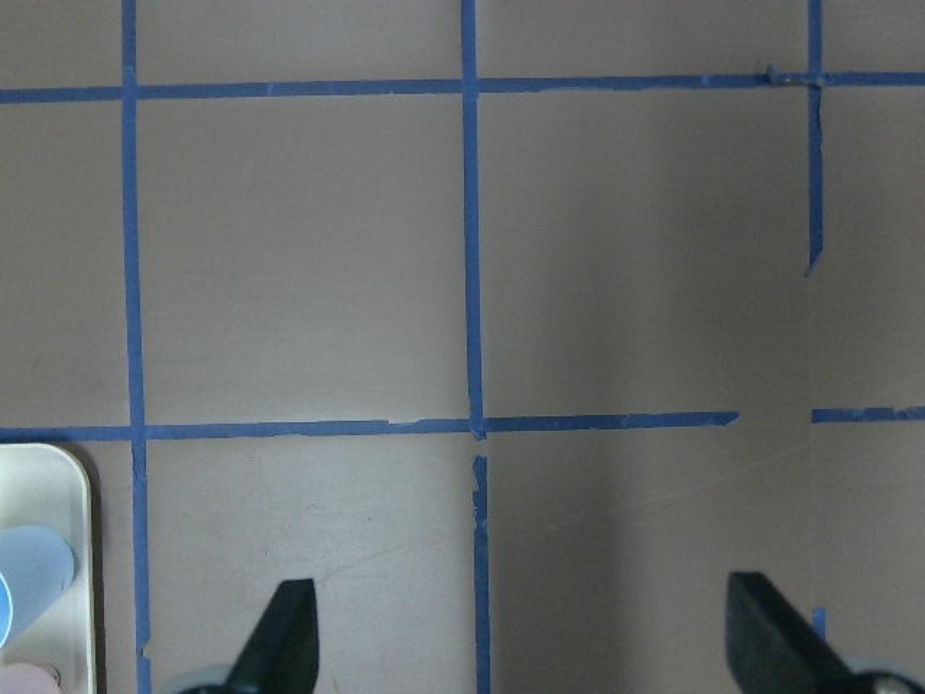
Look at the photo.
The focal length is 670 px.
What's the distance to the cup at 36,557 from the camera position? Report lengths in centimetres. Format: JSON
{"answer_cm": 43.1}
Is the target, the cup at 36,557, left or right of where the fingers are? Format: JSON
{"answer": "left"}
